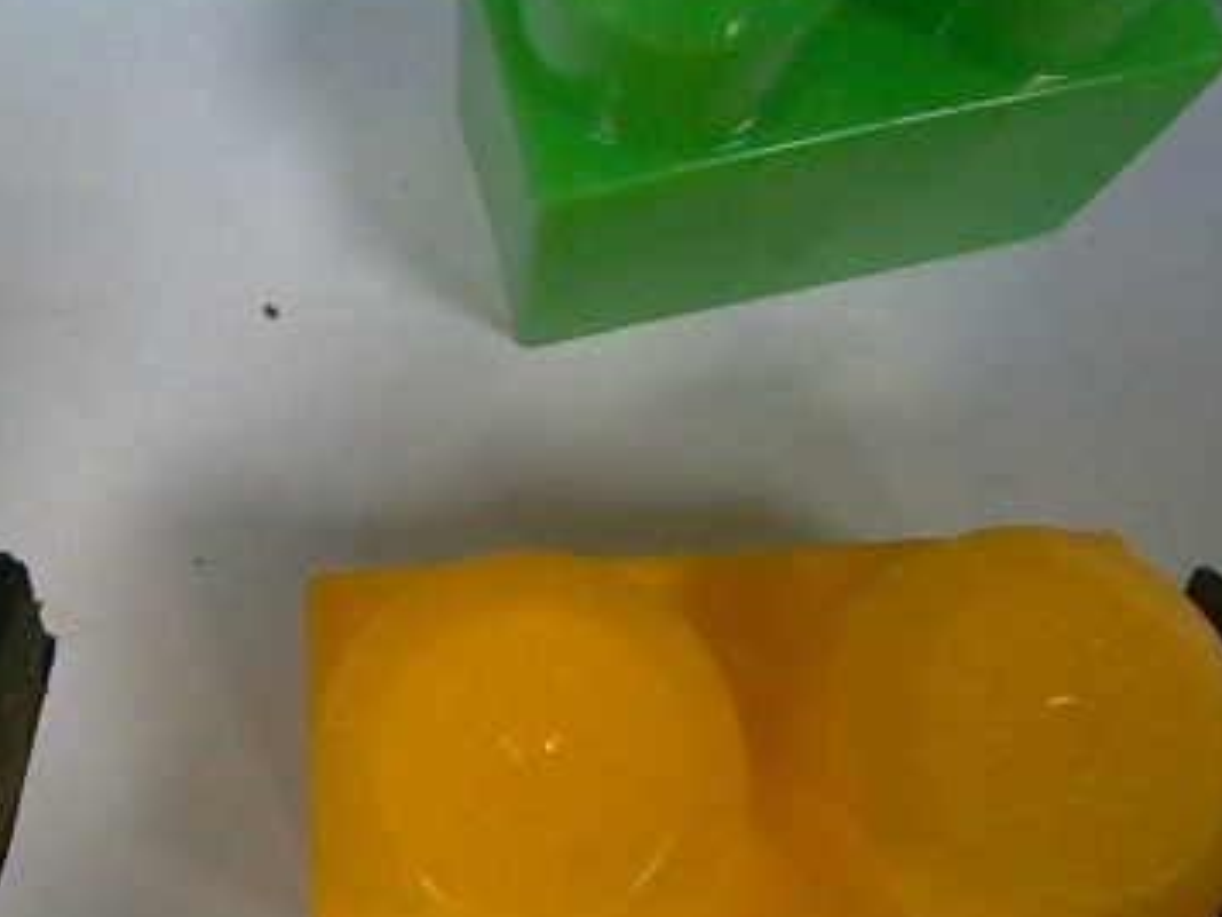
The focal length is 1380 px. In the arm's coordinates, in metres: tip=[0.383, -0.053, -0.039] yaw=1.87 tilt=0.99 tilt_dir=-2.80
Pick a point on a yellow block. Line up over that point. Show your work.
Yellow block: pixel (774, 781)
Going straight down, the gripper lands at: (599, 605)
Offset right in the image ≈ 0.010 m
Offset up in the image ≈ -0.014 m
Image right, in the arm's axes = (cos(yaw), sin(yaw)) = (cos(1.87), sin(1.87)) = (-0.295, 0.956)
Image up, in the arm's axes = (-sin(yaw), cos(yaw)) = (-0.956, -0.295)
Move = offset right × image right + offset up × image up = 0.010 × (-0.295, 0.956) + (-0.014) × (-0.956, -0.295) = (0.010, 0.014) m
Target = tip + move = (0.383, -0.053) + (0.010, 0.014) = (0.393, -0.039) m
Length of the move = √(0.010² + 0.014²) = 0.017 m
Lined up to begin with (within 0.02 m)? 0.017 < 0.02, so yes
